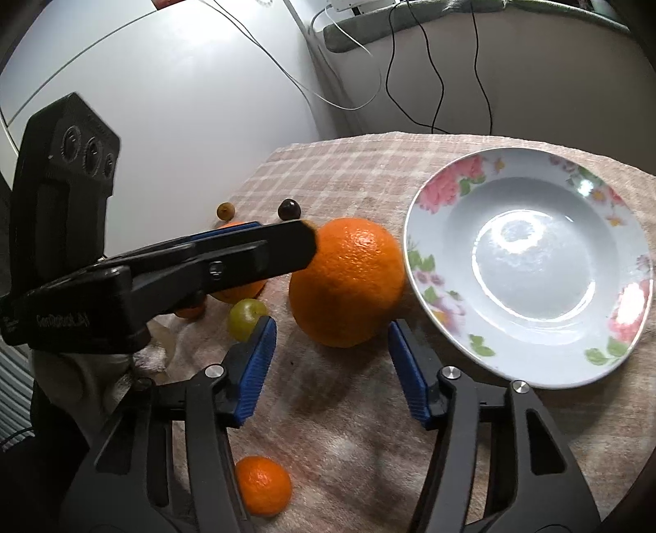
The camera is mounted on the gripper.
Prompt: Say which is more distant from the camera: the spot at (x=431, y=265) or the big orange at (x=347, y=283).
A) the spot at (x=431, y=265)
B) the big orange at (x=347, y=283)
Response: A

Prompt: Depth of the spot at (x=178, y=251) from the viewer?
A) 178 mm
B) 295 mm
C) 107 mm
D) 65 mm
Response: D

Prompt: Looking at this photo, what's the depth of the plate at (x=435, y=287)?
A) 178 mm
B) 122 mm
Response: B

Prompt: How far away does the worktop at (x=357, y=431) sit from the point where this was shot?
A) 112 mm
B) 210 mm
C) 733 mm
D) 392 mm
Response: A

